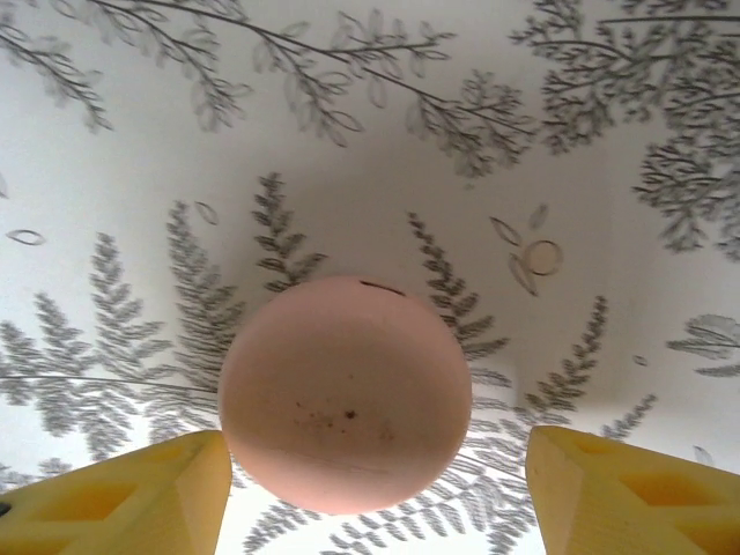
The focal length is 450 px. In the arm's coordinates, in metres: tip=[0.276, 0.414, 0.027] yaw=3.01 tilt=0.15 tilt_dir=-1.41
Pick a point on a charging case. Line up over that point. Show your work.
Charging case: pixel (345, 391)
Spot straight below the gripper: (379, 449)
Gap right in the image ≈ -0.006 m
Gap up in the image ≈ 0.019 m
Image right, in the arm's axes = (cos(yaw), sin(yaw)) = (cos(3.01), sin(3.01)) = (-0.991, 0.131)
Image up, in the arm's axes = (-sin(yaw), cos(yaw)) = (-0.131, -0.991)
Move = gap right × image right + gap up × image up = -0.006 × (-0.991, 0.131) + 0.019 × (-0.131, -0.991) = (0.003, -0.020) m
Target = tip + move = (0.276, 0.414) + (0.003, -0.020) = (0.279, 0.394) m
Length of the move = √(0.003² + (-0.020)²) = 0.02022 m
Lined up to begin with (within 0.02 m)? 0.02022 ≥ 0.02, so no
